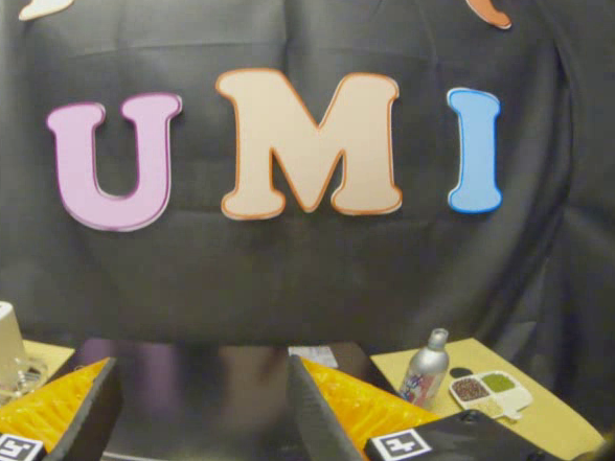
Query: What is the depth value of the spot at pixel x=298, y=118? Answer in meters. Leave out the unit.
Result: 0.605
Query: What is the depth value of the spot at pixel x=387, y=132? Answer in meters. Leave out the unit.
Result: 0.645
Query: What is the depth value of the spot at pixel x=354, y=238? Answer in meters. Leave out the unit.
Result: 0.665
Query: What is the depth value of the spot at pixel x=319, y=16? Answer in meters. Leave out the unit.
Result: 0.588
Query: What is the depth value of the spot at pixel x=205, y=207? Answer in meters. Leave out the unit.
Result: 0.601
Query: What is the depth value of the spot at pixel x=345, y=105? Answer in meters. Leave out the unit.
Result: 0.620
